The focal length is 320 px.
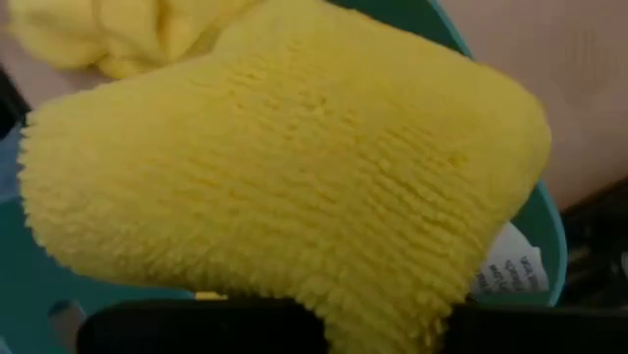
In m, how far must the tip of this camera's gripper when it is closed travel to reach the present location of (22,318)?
0.205

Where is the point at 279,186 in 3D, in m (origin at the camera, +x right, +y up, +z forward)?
(-0.007, -0.001, 0.061)

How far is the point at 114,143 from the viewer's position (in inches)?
2.40

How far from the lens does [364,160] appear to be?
0.203ft

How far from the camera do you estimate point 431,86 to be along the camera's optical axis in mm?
67

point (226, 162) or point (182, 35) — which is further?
point (182, 35)

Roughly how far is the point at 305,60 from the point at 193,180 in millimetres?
32

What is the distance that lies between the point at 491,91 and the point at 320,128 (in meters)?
0.040

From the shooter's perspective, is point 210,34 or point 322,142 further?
point 210,34

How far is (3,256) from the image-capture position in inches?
7.12

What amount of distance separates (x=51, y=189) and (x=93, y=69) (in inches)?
10.73

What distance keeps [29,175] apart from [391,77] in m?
0.075

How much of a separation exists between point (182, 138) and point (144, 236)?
0.064ft

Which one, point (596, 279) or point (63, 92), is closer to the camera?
point (596, 279)

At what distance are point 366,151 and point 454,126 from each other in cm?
2.0

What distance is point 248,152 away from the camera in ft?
0.201

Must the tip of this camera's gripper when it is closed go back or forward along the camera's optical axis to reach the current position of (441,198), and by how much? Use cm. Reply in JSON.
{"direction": "back", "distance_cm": 4.7}

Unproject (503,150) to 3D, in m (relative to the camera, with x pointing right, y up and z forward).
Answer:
(0.040, 0.006, 0.068)

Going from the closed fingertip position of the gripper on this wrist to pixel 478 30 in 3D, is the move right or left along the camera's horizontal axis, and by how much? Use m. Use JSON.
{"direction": "right", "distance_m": 0.108}

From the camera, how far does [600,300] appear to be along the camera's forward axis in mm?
219

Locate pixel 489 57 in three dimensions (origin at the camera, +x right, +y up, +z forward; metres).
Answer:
(0.127, 0.089, 0.233)

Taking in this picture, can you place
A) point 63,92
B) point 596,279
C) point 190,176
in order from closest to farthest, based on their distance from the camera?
1. point 190,176
2. point 596,279
3. point 63,92

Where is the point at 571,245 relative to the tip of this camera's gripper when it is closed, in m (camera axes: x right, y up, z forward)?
(0.171, -0.029, 0.116)

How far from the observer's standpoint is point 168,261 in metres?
0.060

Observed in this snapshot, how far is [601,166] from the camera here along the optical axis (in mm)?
229

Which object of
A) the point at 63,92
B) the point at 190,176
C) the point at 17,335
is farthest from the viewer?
the point at 63,92

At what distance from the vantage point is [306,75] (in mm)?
64
